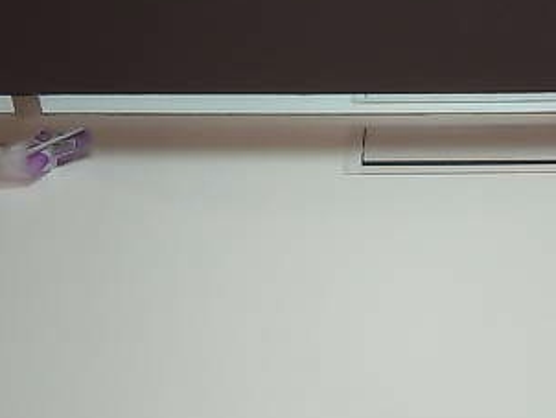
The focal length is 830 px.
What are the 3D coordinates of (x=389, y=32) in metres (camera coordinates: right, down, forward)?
(0.098, -0.154, 0.746)

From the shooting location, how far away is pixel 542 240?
52.5cm

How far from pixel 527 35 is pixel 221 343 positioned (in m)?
0.440

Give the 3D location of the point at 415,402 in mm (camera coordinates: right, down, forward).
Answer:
(63, 90, 379)

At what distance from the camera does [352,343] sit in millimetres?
431

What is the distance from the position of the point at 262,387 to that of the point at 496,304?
0.474ft

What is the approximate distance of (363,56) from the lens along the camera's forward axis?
0.759m

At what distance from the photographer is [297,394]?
15.43 inches

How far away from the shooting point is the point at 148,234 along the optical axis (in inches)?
22.57

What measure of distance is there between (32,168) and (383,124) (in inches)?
11.66

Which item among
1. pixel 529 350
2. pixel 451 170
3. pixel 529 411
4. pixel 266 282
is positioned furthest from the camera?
pixel 451 170

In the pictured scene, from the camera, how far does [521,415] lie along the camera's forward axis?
1.189ft

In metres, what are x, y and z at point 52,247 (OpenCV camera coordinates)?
(-0.143, 0.026, 0.564)

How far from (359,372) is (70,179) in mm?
351

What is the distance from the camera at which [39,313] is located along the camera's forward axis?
0.484 metres

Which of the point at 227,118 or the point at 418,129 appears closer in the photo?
the point at 418,129

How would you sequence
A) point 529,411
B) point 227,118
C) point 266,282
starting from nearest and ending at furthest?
point 529,411
point 266,282
point 227,118

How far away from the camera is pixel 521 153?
67.1cm

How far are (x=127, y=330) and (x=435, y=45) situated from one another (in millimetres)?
416

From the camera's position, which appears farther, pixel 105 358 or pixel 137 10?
pixel 137 10

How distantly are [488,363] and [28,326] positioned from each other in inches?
9.76

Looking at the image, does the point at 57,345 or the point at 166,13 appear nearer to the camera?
the point at 57,345

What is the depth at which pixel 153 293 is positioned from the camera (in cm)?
49.8
